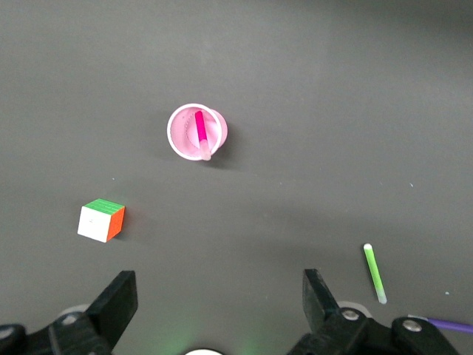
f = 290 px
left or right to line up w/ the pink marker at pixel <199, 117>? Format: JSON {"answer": "left"}
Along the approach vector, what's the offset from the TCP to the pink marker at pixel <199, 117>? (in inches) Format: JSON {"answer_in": 13.5}
